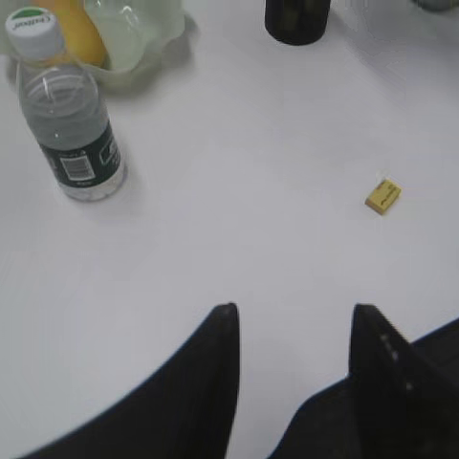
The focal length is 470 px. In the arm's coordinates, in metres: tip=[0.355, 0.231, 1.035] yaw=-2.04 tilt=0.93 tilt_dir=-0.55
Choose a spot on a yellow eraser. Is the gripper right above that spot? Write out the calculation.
Yellow eraser: at (384, 195)
Spot straight below the gripper: (247, 447)
Gap right in the image ~ 0.123 m
Gap up in the image ~ 0.223 m
Image right, in the arm's axes = (cos(yaw), sin(yaw)) = (cos(-2.04), sin(-2.04)) = (-0.452, -0.892)
Image up, in the arm's axes = (-sin(yaw), cos(yaw)) = (0.892, -0.452)
Move = gap right * image right + gap up * image up = 0.123 * (-0.452, -0.892) + 0.223 * (0.892, -0.452) = (0.143, -0.211) m
New position = tip + move = (0.355, 0.231) + (0.143, -0.211) = (0.498, 0.020) m
Distance to move = sqrt(0.143**2 + (-0.211)**2) = 0.255 m
Lined up (within 0.02 m)? 0.255 >= 0.02, so no
